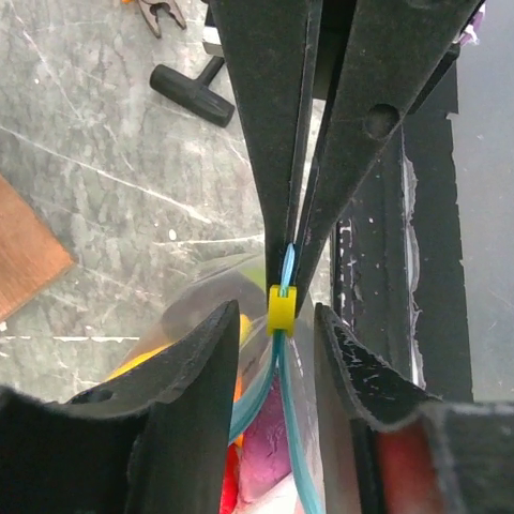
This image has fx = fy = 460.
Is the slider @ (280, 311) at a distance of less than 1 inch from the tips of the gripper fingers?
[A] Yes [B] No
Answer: A
